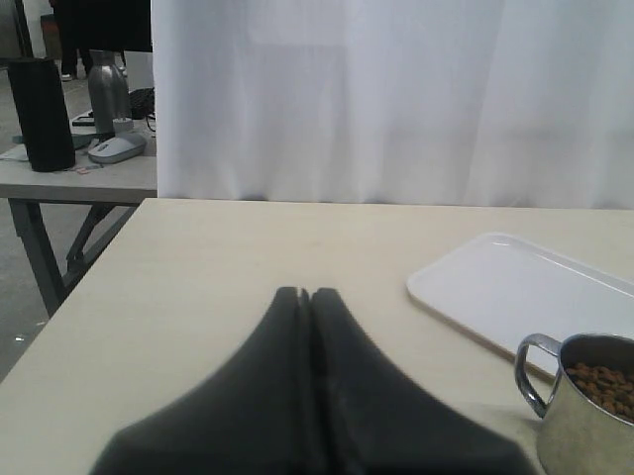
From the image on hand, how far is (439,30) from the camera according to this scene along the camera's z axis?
1.996ft

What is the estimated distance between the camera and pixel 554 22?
1.963ft

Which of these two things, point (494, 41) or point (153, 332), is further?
point (494, 41)

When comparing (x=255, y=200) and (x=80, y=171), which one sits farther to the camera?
(x=80, y=171)

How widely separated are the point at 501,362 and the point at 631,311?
6.77 inches

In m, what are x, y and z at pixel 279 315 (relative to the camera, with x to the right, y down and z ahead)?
(-0.007, 0.020, 0.098)

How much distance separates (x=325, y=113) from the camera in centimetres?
66.7

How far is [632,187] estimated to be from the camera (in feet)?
2.305

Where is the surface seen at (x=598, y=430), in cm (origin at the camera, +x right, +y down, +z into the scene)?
(16.1, 12.2, 27.9)

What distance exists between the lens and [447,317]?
0.473m

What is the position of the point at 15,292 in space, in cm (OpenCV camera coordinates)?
(-104.4, 26.8, 171.6)

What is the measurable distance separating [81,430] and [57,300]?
2.456 ft

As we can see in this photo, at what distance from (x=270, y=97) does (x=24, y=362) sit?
41.8cm

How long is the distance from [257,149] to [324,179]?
0.107m

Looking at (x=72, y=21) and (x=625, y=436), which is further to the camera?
(x=72, y=21)

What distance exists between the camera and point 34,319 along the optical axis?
1563 millimetres

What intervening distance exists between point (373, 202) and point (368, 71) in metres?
0.193

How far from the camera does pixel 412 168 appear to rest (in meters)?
0.700

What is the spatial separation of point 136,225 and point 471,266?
434 millimetres

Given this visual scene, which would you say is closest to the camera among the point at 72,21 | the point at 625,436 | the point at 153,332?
the point at 625,436

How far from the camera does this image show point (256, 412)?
6.3 cm

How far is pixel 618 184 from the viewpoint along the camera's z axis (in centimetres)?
70.0

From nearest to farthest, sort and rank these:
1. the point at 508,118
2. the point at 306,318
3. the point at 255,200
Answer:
the point at 306,318, the point at 508,118, the point at 255,200
